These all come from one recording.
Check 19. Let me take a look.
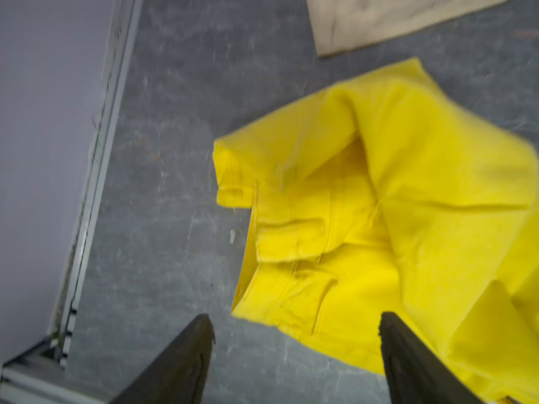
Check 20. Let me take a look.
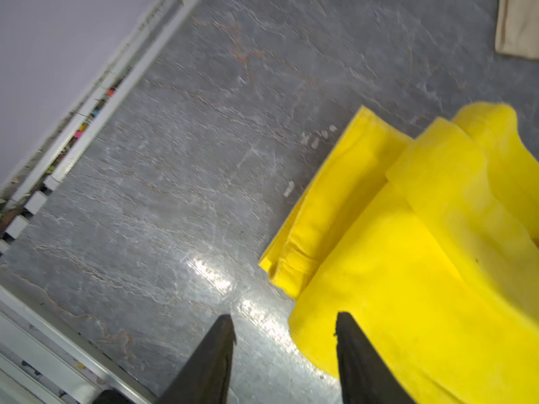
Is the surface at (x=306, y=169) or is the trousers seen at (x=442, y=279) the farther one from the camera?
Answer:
the surface at (x=306, y=169)
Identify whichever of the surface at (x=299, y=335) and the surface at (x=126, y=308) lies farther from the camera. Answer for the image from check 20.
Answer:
The surface at (x=126, y=308) is the more distant one.
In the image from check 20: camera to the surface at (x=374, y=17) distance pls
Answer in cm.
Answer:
The surface at (x=374, y=17) sits about 21.1 cm away.
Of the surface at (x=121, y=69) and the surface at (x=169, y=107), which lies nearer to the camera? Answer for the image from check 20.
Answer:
The surface at (x=169, y=107) is closest.
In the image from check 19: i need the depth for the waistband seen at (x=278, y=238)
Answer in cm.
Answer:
It's 17.7 cm away.
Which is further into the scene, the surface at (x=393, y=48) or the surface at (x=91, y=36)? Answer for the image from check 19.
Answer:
The surface at (x=91, y=36) is further away.
